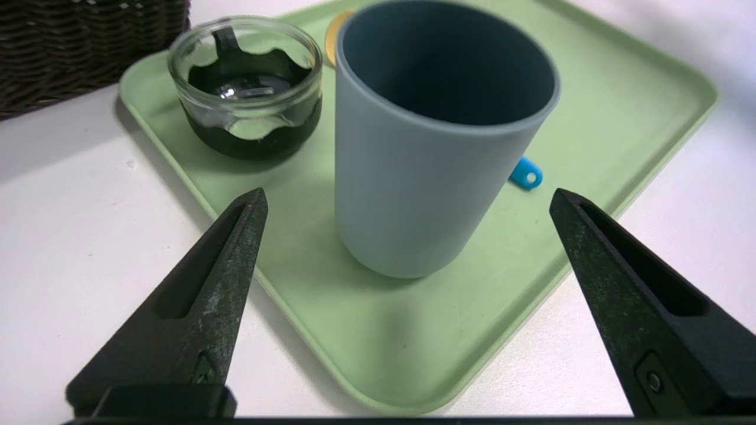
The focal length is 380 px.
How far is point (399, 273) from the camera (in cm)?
17.2
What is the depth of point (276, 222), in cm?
20.0
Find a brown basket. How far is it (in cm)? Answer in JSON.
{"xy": [72, 40], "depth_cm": 20.6}
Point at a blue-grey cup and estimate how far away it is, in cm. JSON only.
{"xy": [447, 80], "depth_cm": 16.1}
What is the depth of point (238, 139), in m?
0.19
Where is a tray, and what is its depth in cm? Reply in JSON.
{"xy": [403, 335], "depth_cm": 17.3}
